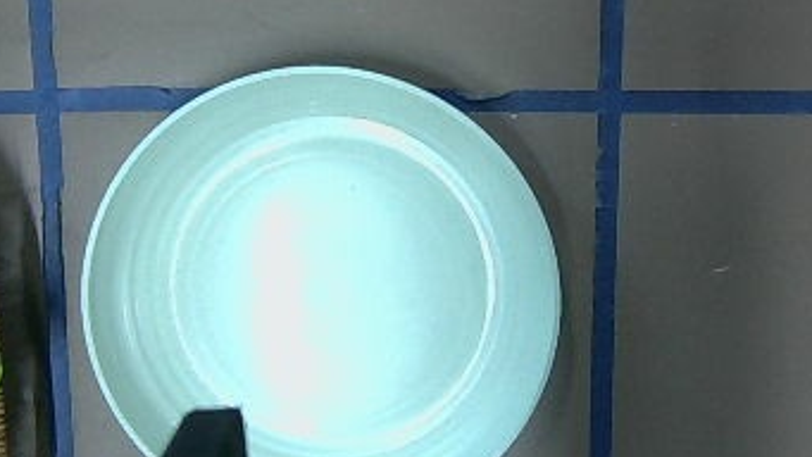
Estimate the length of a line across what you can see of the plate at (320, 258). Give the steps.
True size ≈ 19.6 cm
Edges: (118, 175), (529, 415)
Apparent size = sqrt((529 - 118)^2 + (415 - 175)^2) = 476 px
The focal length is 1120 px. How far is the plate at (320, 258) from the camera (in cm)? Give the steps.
Distance from the camera = focal length * true size / apparent size = 1120 * 19.6 / 476 = 46.1 cm
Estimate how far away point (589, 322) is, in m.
0.49
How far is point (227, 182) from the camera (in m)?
0.46
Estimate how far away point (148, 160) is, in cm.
45.0
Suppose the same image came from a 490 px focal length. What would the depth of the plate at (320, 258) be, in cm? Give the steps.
Distance from the camera = focal length * true size / apparent size = 490 * 19.6 / 476 = 20.2 cm
